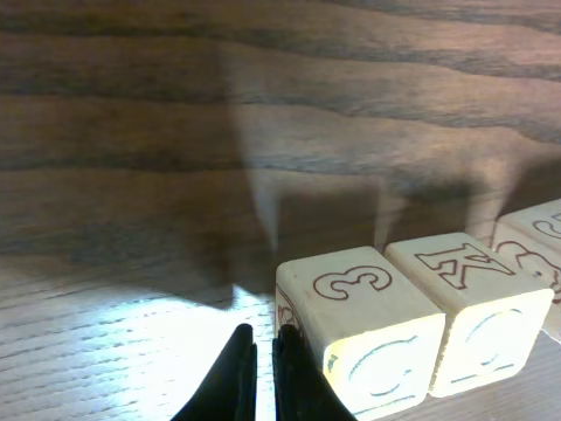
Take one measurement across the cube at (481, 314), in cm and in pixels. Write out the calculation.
Actual size ≈ 4.1 cm
Endpoints: (455, 233), (502, 378)
Size in pixels = √((502 - 455)² + (378 - 233)²) = 152 px
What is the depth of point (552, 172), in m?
0.120
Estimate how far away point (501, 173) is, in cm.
11.3
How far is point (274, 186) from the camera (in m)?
0.091
